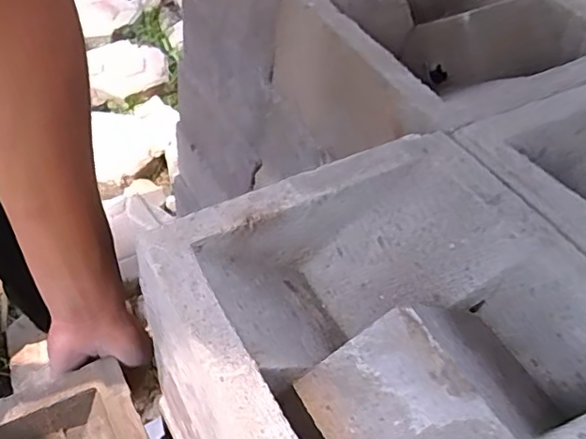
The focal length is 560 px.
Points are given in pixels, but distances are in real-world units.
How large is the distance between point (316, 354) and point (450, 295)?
0.276ft

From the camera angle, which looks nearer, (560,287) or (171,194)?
(560,287)

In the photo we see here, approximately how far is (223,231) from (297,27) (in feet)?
0.821

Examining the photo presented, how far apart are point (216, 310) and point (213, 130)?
47.0cm

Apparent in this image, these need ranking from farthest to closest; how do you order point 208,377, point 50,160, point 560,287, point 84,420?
point 84,420 → point 50,160 → point 560,287 → point 208,377

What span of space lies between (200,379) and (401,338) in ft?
0.316

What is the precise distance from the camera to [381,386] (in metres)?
0.270

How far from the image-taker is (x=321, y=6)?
1.501 feet

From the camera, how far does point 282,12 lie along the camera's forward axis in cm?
50.3

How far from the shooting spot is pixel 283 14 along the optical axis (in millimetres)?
501

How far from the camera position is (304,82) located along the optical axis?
505 millimetres

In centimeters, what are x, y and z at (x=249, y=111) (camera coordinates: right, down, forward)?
(-5.0, -11.2, 60.6)

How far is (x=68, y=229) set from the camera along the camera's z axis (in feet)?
1.209

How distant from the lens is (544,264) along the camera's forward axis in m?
0.312

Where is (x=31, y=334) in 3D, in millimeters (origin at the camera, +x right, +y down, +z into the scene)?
(-412, 181, 813)

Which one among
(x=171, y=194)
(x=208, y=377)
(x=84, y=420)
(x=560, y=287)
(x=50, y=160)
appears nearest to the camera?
(x=208, y=377)

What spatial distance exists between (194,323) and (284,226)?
88 millimetres

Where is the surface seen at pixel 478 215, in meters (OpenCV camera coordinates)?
(0.097, 0.000, 0.331)

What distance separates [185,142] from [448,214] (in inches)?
20.88

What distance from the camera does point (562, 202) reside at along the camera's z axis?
0.341 meters

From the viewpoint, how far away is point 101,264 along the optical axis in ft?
1.314

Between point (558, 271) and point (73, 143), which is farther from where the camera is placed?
point (73, 143)

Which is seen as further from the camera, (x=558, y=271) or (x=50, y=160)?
(x=50, y=160)
